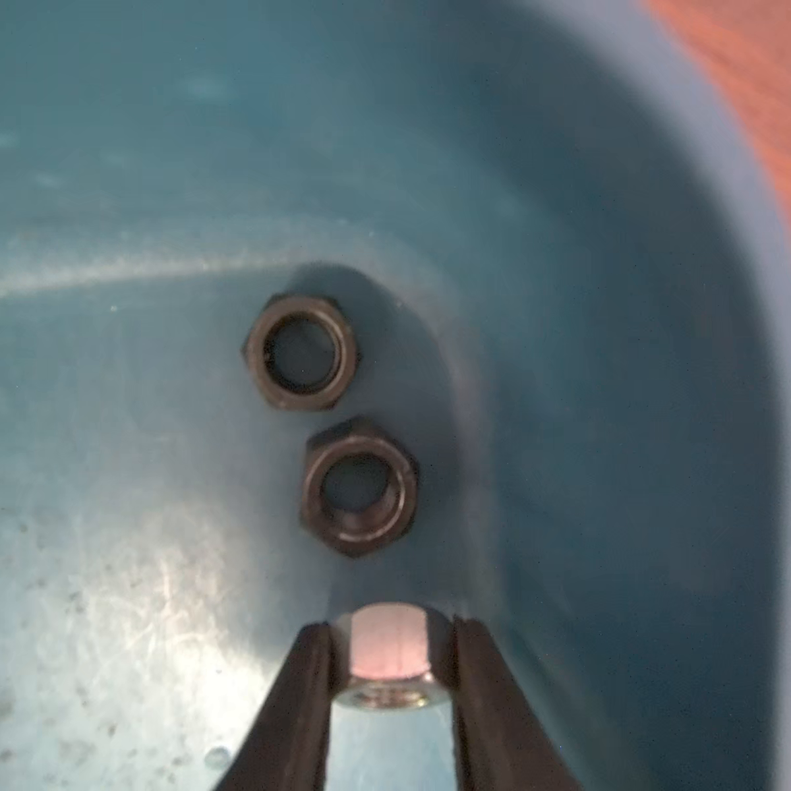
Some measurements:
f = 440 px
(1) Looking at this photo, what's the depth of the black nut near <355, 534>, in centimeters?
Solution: 9.5 cm
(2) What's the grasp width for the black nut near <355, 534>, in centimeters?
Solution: 2.5 cm
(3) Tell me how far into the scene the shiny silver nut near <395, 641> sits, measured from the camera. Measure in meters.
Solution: 0.082 m
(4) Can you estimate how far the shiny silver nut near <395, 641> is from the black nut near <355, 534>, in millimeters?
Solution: 21 mm
